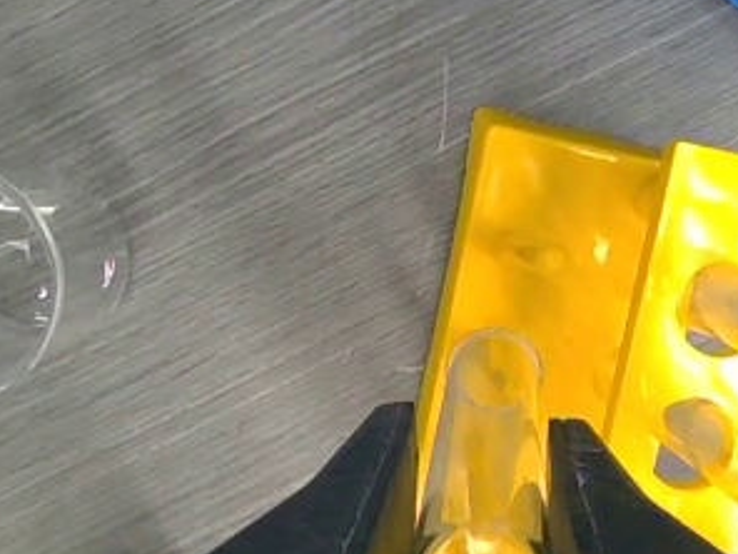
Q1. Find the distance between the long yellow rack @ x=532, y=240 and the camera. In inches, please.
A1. 11.3 in

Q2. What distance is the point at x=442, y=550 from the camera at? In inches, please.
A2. 4.6 in

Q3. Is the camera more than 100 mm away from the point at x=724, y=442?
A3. Yes

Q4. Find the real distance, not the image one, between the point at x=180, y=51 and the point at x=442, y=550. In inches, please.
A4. 8.6 in

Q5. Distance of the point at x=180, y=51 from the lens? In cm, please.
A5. 30.0 cm

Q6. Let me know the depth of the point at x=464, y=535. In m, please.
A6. 0.116 m

